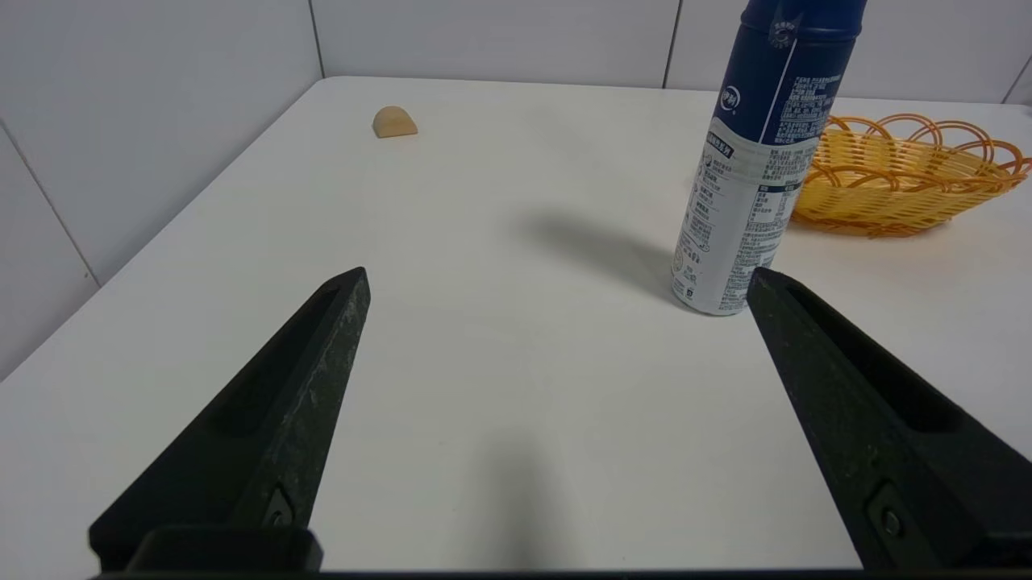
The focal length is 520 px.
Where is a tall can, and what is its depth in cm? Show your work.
Location: (766, 161)
Opposite edges: (708, 129), (809, 166)
Apparent size = √((809 − 708)² + (166 − 129)²) = 108 px
Physical size ≈ 4.8 cm
Distance from the camera = focal length × physical size ÷ apparent size = 520 × 4.8 ÷ 108 = 23.1 cm
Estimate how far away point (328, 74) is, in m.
0.611
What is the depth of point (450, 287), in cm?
30.0
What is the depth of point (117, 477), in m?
0.202
